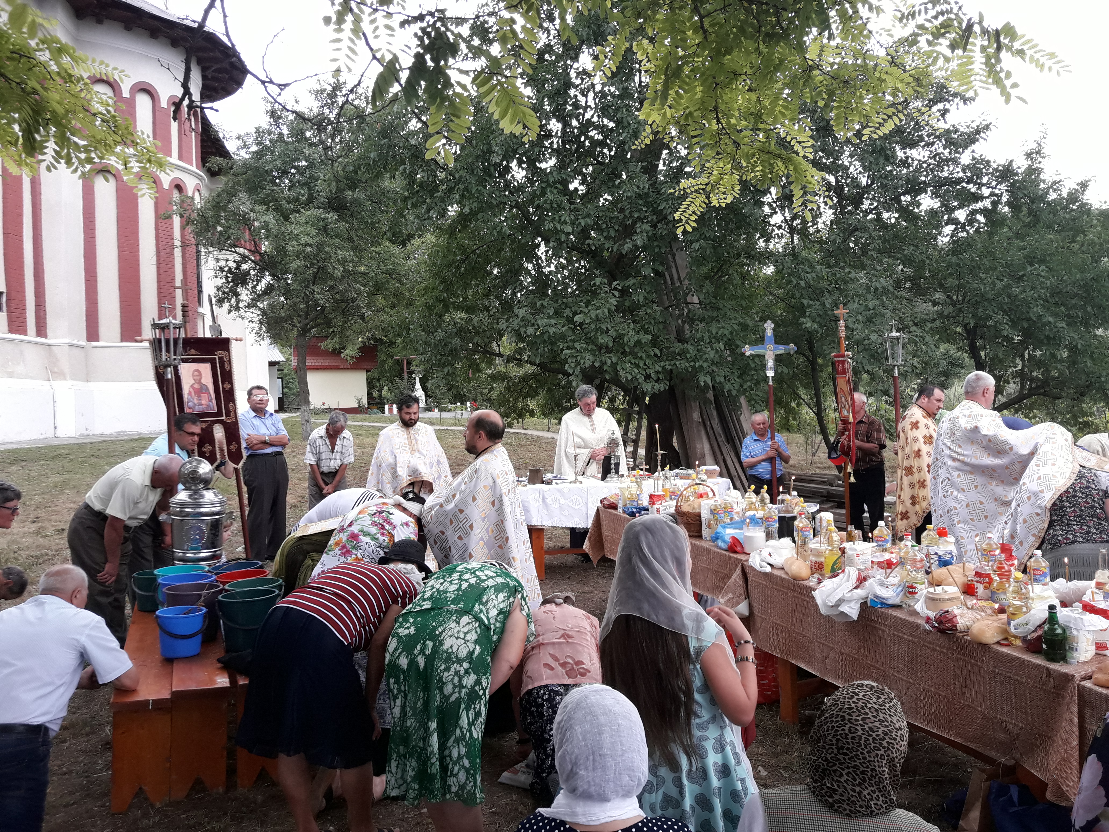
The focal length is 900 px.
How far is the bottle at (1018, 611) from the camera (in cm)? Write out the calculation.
Endpoints: (1018, 571), (1018, 644)
Physical size ≈ 27.3 cm
Size in the image = 644 − 571 = 73 px
Depth = focal length × physical size / size in the image = 900 × 27.3 / 73 = 336.6 cm
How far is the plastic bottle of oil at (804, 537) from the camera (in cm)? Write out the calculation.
Endpoints: (803, 506), (803, 560)
Physical size ≈ 27.3 cm
Size in the image = 560 − 506 = 54 px
Depth = focal length × physical size / size in the image = 900 × 27.3 / 54 = 455.0 cm
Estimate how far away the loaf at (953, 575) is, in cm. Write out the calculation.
Endpoints: (930, 573), (967, 579)
Physical size ≈ 15.2 cm
Size in the image = √((967 − 930)² + (579 − 573)²) = 37 px
Depth = focal length × physical size / size in the image = 900 × 15.2 / 37 = 369.7 cm
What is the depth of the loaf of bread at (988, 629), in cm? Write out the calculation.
Endpoints: (968, 631), (1009, 631)
Physical size ≈ 14.2 cm
Size in the image = 1009 − 968 = 41 px
Depth = focal length × physical size / size in the image = 900 × 14.2 / 41 = 311.7 cm
